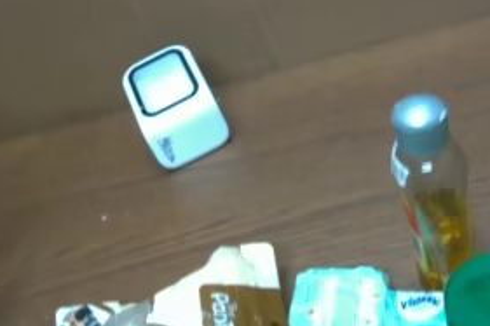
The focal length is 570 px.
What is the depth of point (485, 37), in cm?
61.8
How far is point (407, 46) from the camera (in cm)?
66.3
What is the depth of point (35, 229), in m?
0.68
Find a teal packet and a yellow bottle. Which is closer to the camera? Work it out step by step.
Teal packet: at (339, 300), depth ≈ 41.4 cm
Yellow bottle: at (428, 157), depth ≈ 33.1 cm
Depths: 33.1 < 41.4
Answer: yellow bottle
